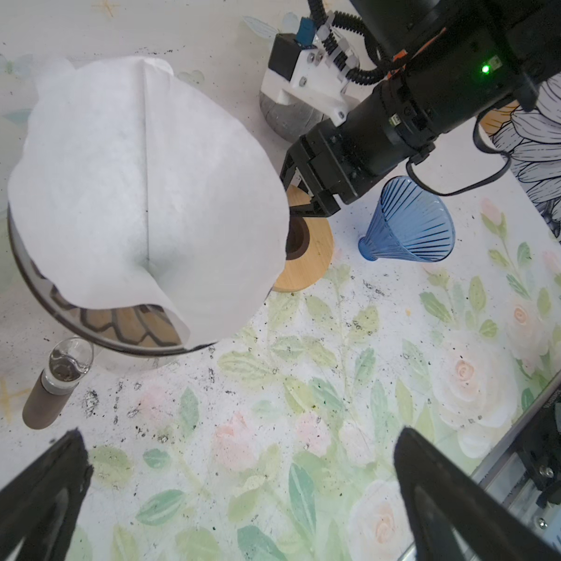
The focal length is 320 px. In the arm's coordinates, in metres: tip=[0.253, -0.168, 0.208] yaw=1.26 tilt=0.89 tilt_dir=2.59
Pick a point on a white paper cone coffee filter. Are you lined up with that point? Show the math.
White paper cone coffee filter: at (145, 194)
Going straight down, the gripper lands at: (173, 425)
Offset right in the image ≈ -0.038 m
Offset up in the image ≈ 0.110 m
Image right, in the arm's axes = (cos(yaw), sin(yaw)) = (cos(1.26), sin(1.26)) = (0.306, 0.952)
Image up, in the arm's axes = (-sin(yaw), cos(yaw)) = (-0.952, 0.306)
Move = offset right · image right + offset up · image up = -0.038 · (0.306, 0.952) + 0.110 · (-0.952, 0.306) = (-0.116, -0.003) m
Target = tip + move = (0.253, -0.168) + (-0.116, -0.003) = (0.137, -0.171) m
Distance to move = √((-0.116)² + (-0.003)²) = 0.116 m
Lined up (within 0.02 m)? 0.116 ≥ 0.02, so no
